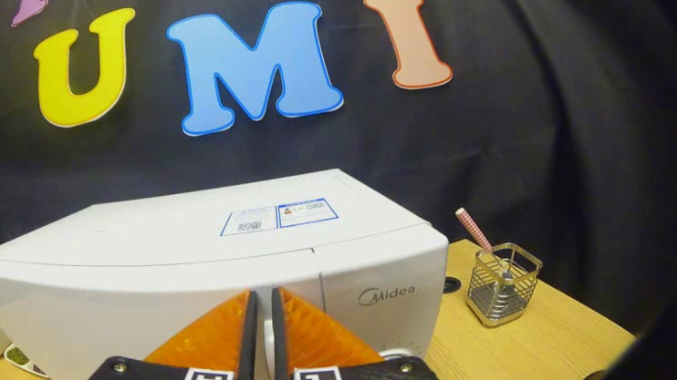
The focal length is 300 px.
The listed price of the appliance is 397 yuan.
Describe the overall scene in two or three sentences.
A white Midea microwave sits on a light wooden table, with a small wire basket holding utensils beside it. Behind them hangs a black cloth decorated with large colourful letters. Two orange-padded gripper fingers reach in from the bottom of the picture.
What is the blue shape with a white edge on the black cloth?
A letter M
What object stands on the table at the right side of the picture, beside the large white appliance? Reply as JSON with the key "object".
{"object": "wire basket"}
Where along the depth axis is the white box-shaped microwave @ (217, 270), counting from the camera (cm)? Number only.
13.8
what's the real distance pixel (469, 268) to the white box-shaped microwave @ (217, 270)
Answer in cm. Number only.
48.7
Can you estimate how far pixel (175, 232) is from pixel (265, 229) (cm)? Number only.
7.3
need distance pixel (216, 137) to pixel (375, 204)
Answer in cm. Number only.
42.5
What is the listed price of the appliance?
397 yuan
